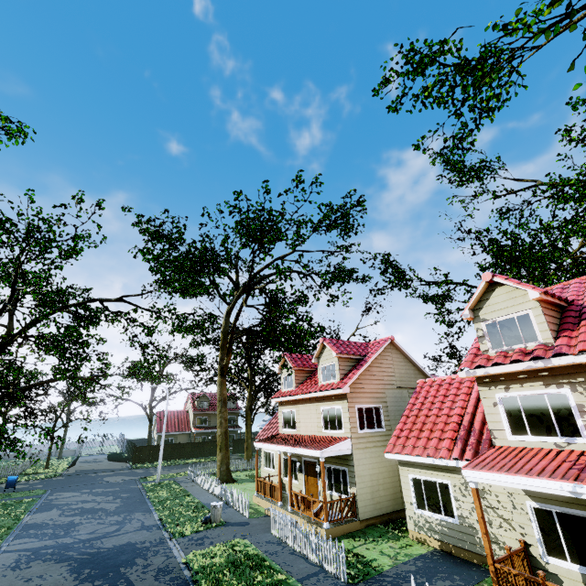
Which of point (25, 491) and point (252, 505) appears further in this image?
point (25, 491)

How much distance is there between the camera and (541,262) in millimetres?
22234

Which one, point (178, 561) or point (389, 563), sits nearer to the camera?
point (389, 563)

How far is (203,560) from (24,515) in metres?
15.9

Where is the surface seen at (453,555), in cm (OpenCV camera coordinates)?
(599, 979, 1093)

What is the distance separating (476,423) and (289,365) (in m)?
11.4

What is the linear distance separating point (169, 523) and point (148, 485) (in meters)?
12.2

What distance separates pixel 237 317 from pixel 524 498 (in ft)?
75.1

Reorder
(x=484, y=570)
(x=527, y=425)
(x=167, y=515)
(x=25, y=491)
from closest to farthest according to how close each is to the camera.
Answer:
1. (x=527, y=425)
2. (x=484, y=570)
3. (x=167, y=515)
4. (x=25, y=491)

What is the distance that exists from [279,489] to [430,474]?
8.83 metres

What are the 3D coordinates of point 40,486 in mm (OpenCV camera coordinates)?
(-23582, 18103, 27391)

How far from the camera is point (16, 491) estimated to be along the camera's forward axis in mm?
25875

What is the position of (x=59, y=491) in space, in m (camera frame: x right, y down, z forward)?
(-20.04, 17.05, 25.20)

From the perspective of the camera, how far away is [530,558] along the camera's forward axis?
27.5 feet

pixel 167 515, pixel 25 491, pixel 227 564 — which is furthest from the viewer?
pixel 25 491

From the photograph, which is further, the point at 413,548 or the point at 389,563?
the point at 413,548

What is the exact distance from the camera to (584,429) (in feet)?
25.8

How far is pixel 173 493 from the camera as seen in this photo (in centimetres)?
2270

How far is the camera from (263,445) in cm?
1906

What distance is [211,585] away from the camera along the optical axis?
32.4 feet

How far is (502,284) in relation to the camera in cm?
1021

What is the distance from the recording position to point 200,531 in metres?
14.7

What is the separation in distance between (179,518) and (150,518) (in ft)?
7.15
